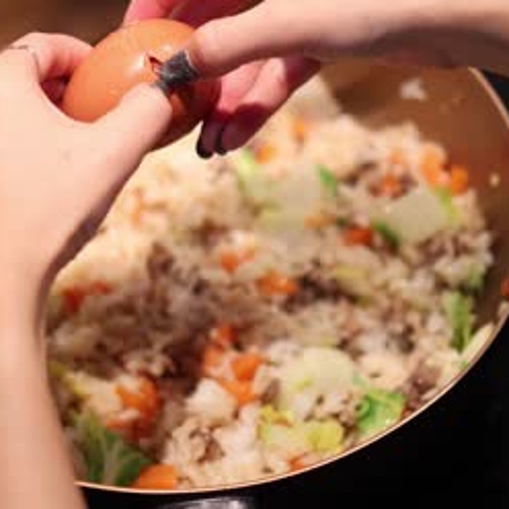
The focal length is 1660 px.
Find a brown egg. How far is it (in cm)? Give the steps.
Location: (132, 70)
Opposite edges: (72, 74), (214, 83)
Size in the image = sqrt((214 - 72)^2 + (83 - 74)^2) = 142 px
Actual size: about 5.4 cm
Depth = focal length * actual size / size in the image = 1660 * 5.4 / 142 = 63.1 cm
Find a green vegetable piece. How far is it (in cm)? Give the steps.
Location: (107, 454)
Opposite edges: (76, 417), (134, 481)
Size in the image = sqrt((134 - 76)^2 + (481 - 417)^2) = 86 px
Actual size: about 3.5 cm
Depth = focal length * actual size / size in the image = 1660 * 3.5 / 86 = 67.6 cm
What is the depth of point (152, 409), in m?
0.706
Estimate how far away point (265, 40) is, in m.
0.588
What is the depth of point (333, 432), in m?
0.692
